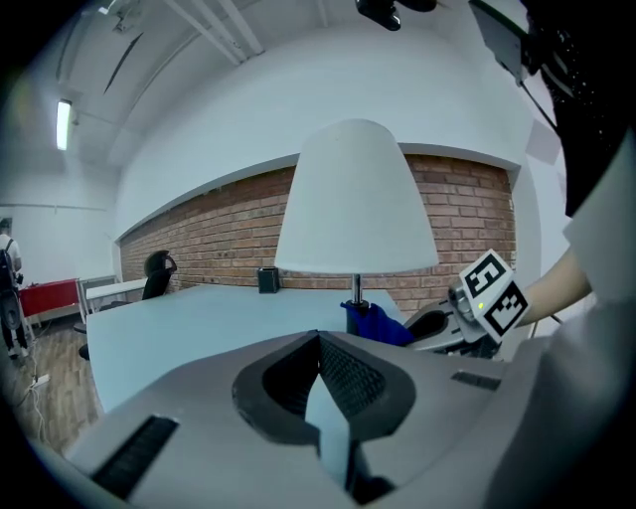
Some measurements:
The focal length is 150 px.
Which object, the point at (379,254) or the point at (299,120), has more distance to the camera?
The point at (299,120)
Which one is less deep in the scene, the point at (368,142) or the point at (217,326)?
The point at (368,142)
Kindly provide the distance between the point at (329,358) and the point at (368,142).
19.4 cm
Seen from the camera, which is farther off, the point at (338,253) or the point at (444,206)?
The point at (444,206)
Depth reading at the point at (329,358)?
9.0 cm
